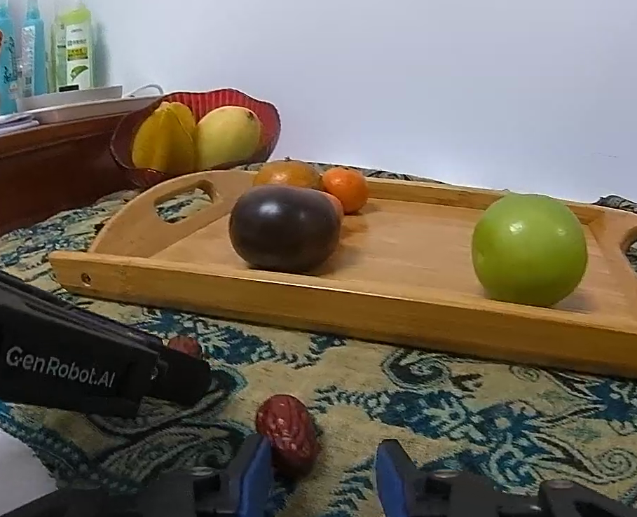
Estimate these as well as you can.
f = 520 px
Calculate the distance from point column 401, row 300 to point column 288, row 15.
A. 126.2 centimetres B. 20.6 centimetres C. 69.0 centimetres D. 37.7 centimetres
C

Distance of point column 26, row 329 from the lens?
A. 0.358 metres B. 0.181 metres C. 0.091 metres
C

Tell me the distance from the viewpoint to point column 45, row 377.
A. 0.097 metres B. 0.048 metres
A

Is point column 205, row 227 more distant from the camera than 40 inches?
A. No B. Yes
A

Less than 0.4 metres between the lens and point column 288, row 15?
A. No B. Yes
A

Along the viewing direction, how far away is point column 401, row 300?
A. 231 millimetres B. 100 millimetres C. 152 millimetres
A

